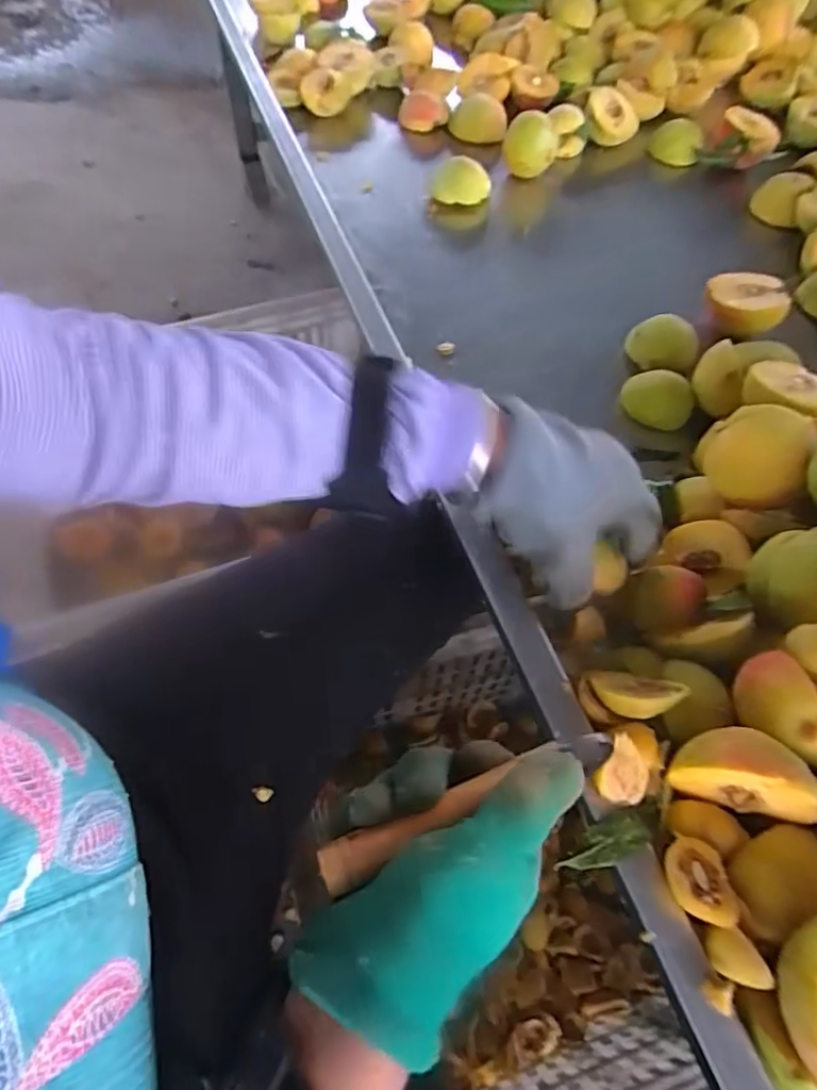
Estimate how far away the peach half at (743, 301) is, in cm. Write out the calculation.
Edges: (706, 305), (792, 305)
Physical size ≈ 7.6 cm
Size in the image = 792 - 706 = 86 px
Focal length ≈ 620 px
Distance from the camera = focal length * physical size / size in the image = 620 * 7.6 / 86 = 54.8 cm
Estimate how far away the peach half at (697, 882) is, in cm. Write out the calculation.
Edges: (679, 835), (720, 928)
Physical size ≈ 4.7 cm
Size in the image = sqrt((720 - 679)^2 + (928 - 835)^2) = 102 px
Distance from the camera = focal length * physical size / size in the image = 620 * 4.7 / 102 = 28.6 cm
